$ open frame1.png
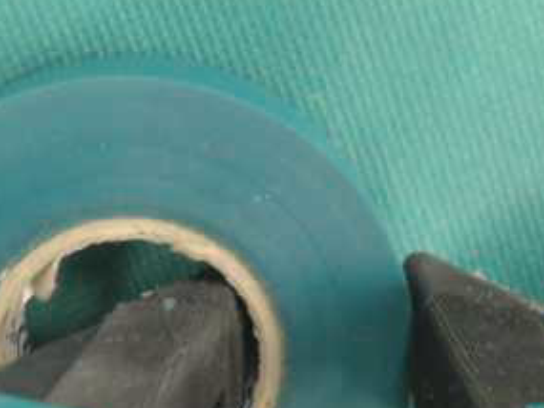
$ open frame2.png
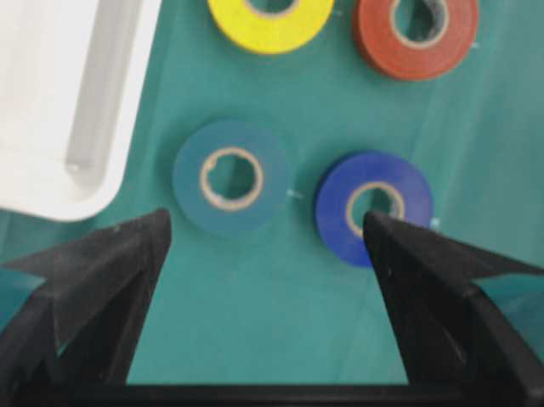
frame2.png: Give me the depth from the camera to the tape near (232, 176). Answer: ~348 millimeters
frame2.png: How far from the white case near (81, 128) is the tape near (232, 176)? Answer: ~99 millimeters
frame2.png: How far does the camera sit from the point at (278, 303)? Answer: ~367 millimeters
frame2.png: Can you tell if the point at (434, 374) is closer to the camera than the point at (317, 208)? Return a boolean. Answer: true
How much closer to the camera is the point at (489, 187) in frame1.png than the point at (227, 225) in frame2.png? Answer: 165 millimeters
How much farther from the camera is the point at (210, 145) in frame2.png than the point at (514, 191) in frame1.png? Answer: 156 millimeters
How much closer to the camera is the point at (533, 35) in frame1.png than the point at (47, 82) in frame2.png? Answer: 164 millimeters
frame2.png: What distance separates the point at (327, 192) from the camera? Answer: ~340 millimeters
